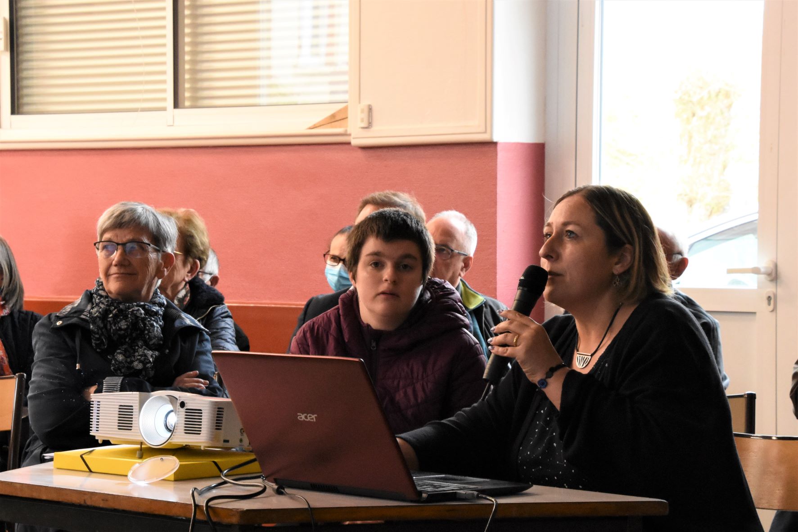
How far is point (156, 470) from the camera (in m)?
3.197
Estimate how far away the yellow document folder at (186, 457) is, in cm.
333.8
